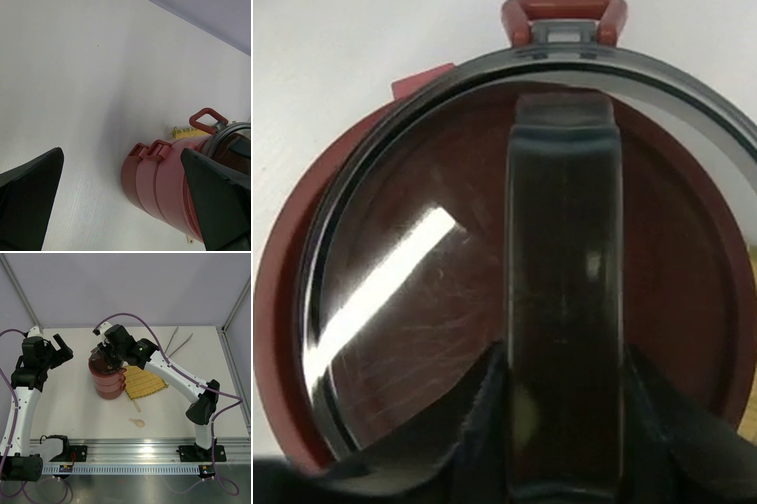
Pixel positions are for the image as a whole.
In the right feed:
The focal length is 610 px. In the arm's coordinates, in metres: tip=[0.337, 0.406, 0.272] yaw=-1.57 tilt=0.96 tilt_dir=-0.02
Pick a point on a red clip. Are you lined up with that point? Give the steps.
Red clip: at (562, 11)
Spot straight below the gripper: (563, 354)
Offset right in the picture ~ 0.000 m
Offset up in the picture ~ 0.101 m
Picture right, in the arm's axes = (cos(yaw), sin(yaw)) = (cos(-1.57), sin(-1.57)) = (0.001, -1.000)
Picture up, in the arm's axes = (-sin(yaw), cos(yaw)) = (1.000, 0.001)
Move = offset right * picture right + offset up * picture up = 0.000 * (0.001, -1.000) + 0.101 * (1.000, 0.001) = (0.101, 0.000) m
Goal = tip + move = (0.337, 0.406) + (0.101, 0.000) = (0.438, 0.406) m
Distance to move = sqrt(0.101**2 + 0.000**2) = 0.101 m
Lined up (within 0.02 m)? 0.101 >= 0.02, so no
